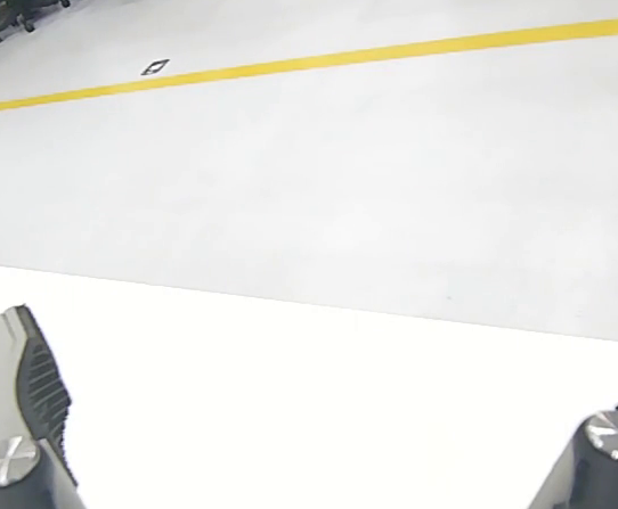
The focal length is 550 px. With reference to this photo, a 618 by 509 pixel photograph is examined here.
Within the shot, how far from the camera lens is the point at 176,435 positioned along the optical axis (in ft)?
1.131

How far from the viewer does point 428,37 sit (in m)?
1.871

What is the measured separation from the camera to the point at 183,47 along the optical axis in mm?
2591

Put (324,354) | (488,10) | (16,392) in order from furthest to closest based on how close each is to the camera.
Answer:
(488,10) > (324,354) > (16,392)

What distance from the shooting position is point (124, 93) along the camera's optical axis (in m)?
2.450

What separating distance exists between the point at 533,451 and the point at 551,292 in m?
0.830

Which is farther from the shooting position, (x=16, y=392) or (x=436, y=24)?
(x=436, y=24)

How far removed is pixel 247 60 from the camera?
2.251 m

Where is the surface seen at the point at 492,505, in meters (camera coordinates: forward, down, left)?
(0.248, 0.119, -0.086)

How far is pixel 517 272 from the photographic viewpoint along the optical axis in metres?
1.074

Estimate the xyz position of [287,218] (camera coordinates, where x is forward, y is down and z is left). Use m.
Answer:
(1.468, -0.101, 0.066)

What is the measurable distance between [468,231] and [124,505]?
100.5 centimetres

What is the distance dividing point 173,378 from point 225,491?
98 mm

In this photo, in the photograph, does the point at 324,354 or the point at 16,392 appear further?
the point at 324,354

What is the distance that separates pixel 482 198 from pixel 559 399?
1.040m

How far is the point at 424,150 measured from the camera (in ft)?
4.767

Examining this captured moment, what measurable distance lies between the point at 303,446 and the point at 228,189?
1.417 meters

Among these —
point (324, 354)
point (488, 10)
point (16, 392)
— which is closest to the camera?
point (16, 392)

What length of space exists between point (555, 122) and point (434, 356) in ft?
4.027

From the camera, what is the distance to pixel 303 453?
0.304 meters

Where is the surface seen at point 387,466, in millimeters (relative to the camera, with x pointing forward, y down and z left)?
(281, 111, -39)

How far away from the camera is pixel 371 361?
1.074 feet
